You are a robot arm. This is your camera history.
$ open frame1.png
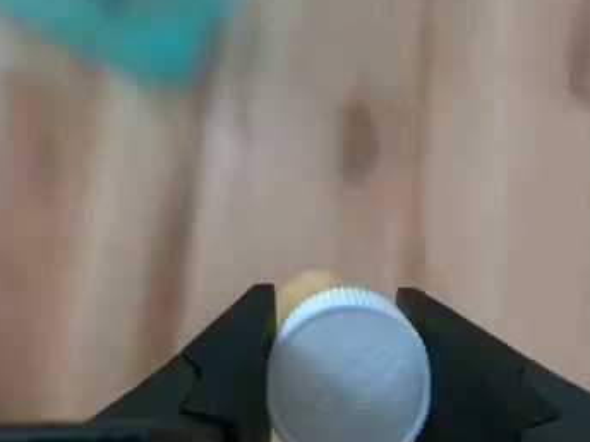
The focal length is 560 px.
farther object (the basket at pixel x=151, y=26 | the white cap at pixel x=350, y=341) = the basket
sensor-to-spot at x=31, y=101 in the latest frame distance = 248 mm
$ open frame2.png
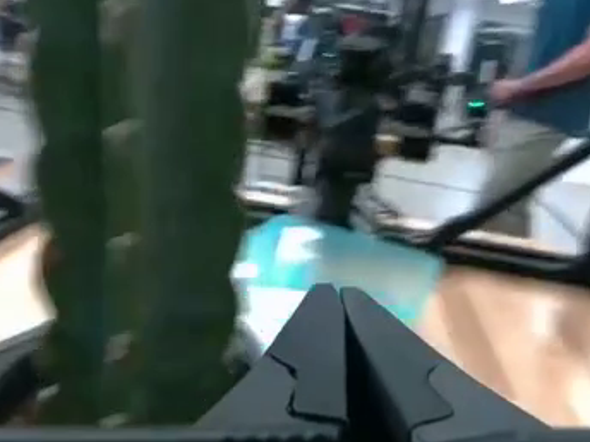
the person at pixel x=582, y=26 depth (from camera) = 1667 mm
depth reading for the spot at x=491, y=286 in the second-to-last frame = 261 mm
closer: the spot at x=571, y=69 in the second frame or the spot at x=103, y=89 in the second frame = the spot at x=103, y=89 in the second frame
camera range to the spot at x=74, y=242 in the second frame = 175 mm
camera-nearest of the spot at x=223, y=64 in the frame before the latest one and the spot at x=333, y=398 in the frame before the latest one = the spot at x=333, y=398 in the frame before the latest one
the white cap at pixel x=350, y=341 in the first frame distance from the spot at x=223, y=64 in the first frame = 208 mm
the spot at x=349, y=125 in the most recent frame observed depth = 566 mm
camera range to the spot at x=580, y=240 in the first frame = 272 mm
